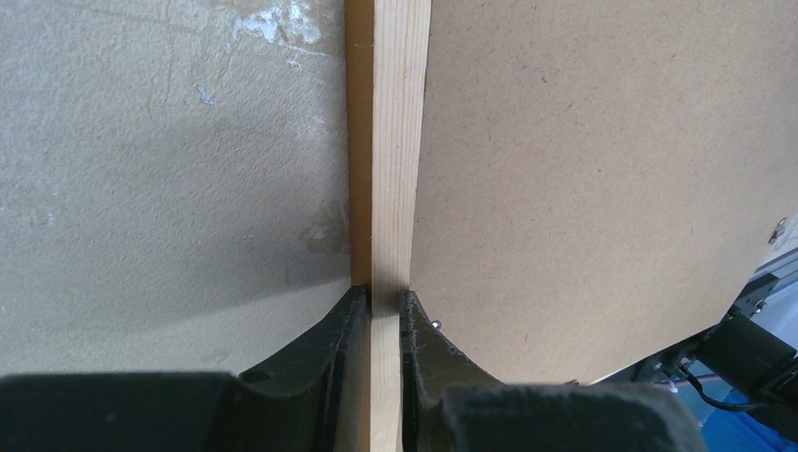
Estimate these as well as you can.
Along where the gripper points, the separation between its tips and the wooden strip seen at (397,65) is 1.0 in.
